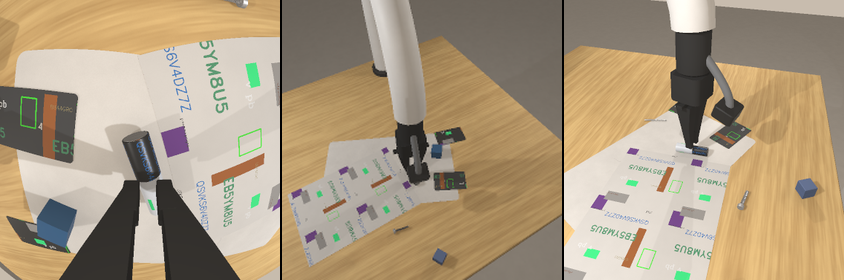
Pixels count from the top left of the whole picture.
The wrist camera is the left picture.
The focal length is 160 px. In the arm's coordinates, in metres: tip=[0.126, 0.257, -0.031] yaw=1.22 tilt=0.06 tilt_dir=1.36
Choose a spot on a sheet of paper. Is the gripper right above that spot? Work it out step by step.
Sheet of paper: at (242, 123)
Going straight down, the gripper lands at: (147, 185)
Error right in the picture ~ 0.079 m
Error up in the picture ~ 0.036 m
Picture right, in the arm's axes = (cos(yaw), sin(yaw)) = (cos(1.22), sin(1.22)) = (0.344, 0.939)
Picture up, in the arm's axes = (-sin(yaw), cos(yaw)) = (-0.939, 0.344)
Move = error right * picture right + error up * picture up = 0.079 * (0.344, 0.939) + 0.036 * (-0.939, 0.344) = (-0.007, 0.087) m
Target = tip + move = (0.126, 0.257) + (-0.007, 0.087) = (0.119, 0.344) m
Length of the move = sqrt((-0.007)**2 + 0.087**2) = 0.087 m
Lined up (within 0.02 m)? 0.087 >= 0.02, so no
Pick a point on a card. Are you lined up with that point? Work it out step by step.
Card: at (36, 121)
Going straight down, the gripper lands at: (147, 185)
Error right in the picture ~ -0.084 m
Error up in the picture ~ 0.046 m
Picture right, in the arm's axes = (cos(yaw), sin(yaw)) = (cos(1.22), sin(1.22)) = (0.344, 0.939)
Picture up, in the arm's axes = (-sin(yaw), cos(yaw)) = (-0.939, 0.344)
Move = error right * picture right + error up * picture up = -0.084 * (0.344, 0.939) + 0.046 * (-0.939, 0.344) = (-0.072, -0.063) m
Target = tip + move = (0.126, 0.257) + (-0.072, -0.063) = (0.054, 0.194) m
Length of the move = sqrt((-0.072)**2 + (-0.063)**2) = 0.096 m
Lined up (within 0.02 m)? 0.096 >= 0.02, so no
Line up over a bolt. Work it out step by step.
Bolt: at (239, 0)
Going straight down, the gripper lands at: (147, 185)
Error right in the picture ~ 0.075 m
Error up in the picture ~ 0.138 m
Picture right, in the arm's axes = (cos(yaw), sin(yaw)) = (cos(1.22), sin(1.22)) = (0.344, 0.939)
Picture up, in the arm's axes = (-sin(yaw), cos(yaw)) = (-0.939, 0.344)
Move = error right * picture right + error up * picture up = 0.075 * (0.344, 0.939) + 0.138 * (-0.939, 0.344) = (-0.104, 0.118) m
Target = tip + move = (0.126, 0.257) + (-0.104, 0.118) = (0.022, 0.375) m
Length of the move = sqrt((-0.104)**2 + 0.118**2) = 0.157 m
Lined up to begin with (within 0.02 m)? 0.157 >= 0.02, so no
